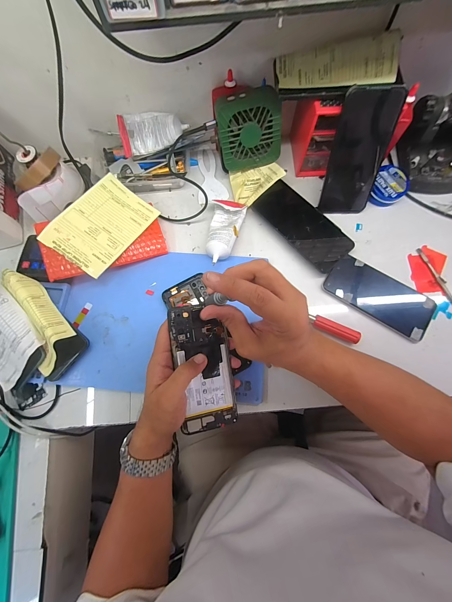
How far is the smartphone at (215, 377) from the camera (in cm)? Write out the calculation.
Edges: (194, 304), (210, 430)
Physical size across the line of sight ≈ 16.1 cm
Size in the image = sqrt((210 - 194)^2 + (430 - 304)^2) = 127 px
Focal length ≈ 250 px
Depth = focal length * physical size / size in the image = 250 * 16.1 / 127 = 31.7 cm
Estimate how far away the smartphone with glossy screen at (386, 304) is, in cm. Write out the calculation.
Edges: (331, 269), (429, 325)
Physical size across the line of sight ≈ 17.4 cm
Size in the image = sqrt((429 - 331)^2 + (325 - 269)^2) = 113 px
Depth = focal length * physical size / size in the image = 250 * 17.4 / 113 = 38.5 cm
